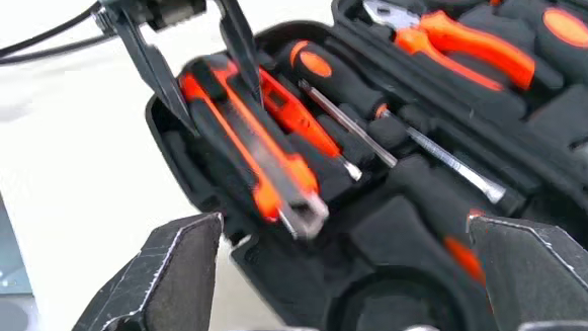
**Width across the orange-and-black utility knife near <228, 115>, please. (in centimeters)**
That'd be about 3.2 centimeters.

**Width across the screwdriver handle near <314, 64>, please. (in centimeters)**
That'd be about 2.4 centimeters.

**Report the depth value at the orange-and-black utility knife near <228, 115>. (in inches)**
The camera is 8.7 inches from the orange-and-black utility knife near <228, 115>.

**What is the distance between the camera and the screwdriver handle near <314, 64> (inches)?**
It's roughly 10.3 inches from the lens.

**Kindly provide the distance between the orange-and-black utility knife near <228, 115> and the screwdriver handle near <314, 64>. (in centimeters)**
I get 7.5 centimeters.

